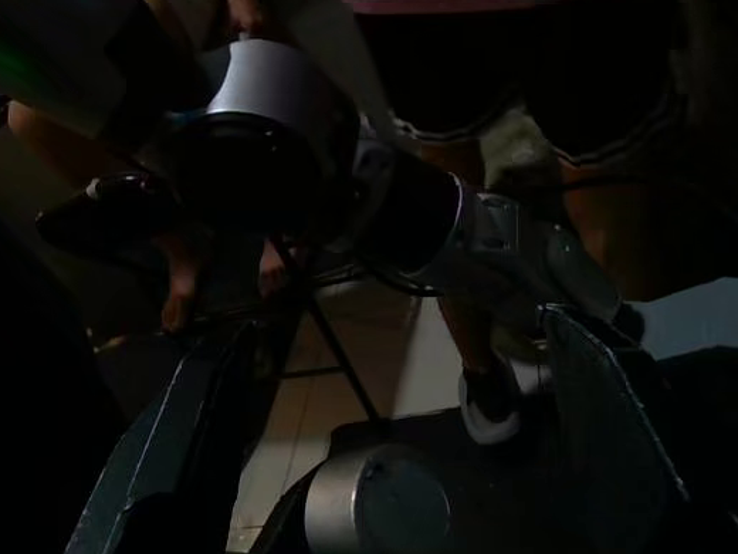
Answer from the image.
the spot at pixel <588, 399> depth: 93 millimeters.
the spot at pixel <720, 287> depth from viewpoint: 297 millimeters.
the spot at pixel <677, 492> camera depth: 69 millimeters.
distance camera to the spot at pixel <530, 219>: 307 millimeters.
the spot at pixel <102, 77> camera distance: 207 millimeters.
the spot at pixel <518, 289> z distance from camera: 302 millimeters.
